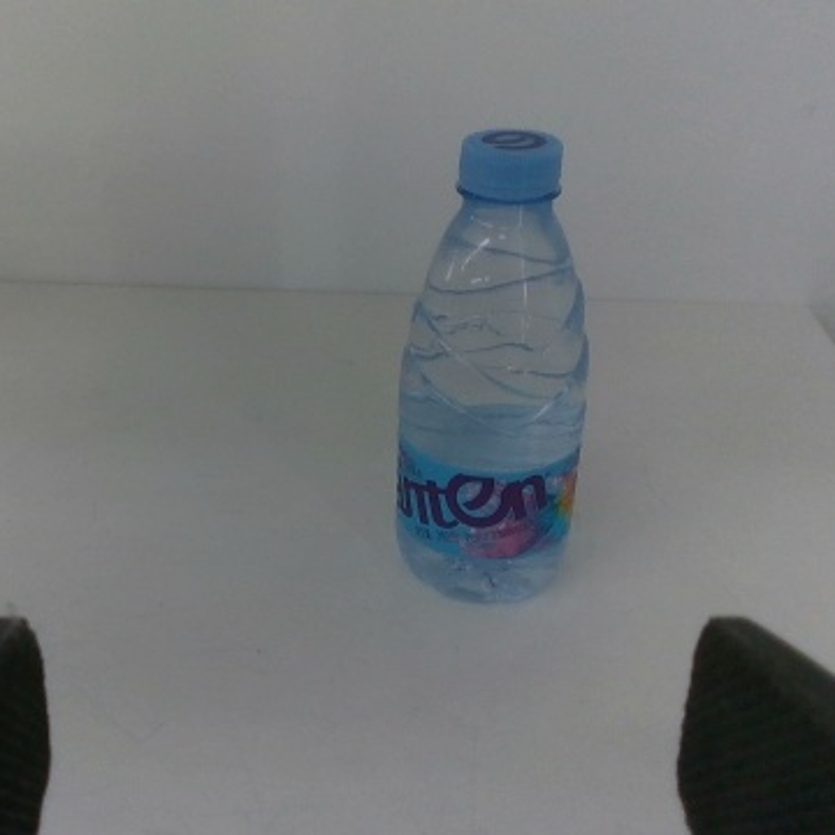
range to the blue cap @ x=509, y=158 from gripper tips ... 0.23 meters
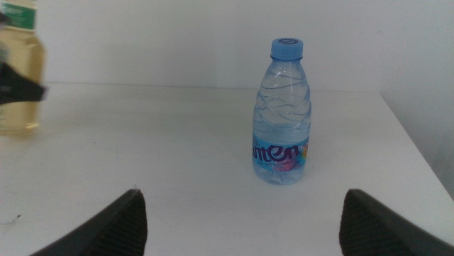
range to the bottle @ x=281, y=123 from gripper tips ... 0.23 meters
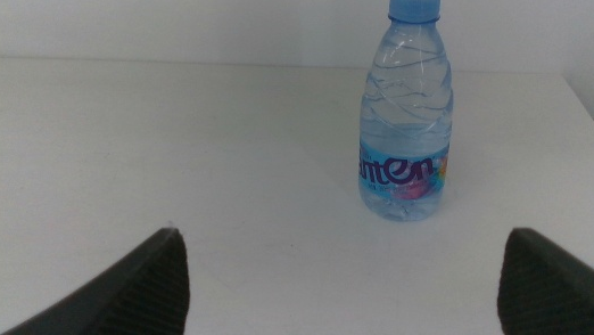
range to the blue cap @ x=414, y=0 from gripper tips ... 0.23 meters
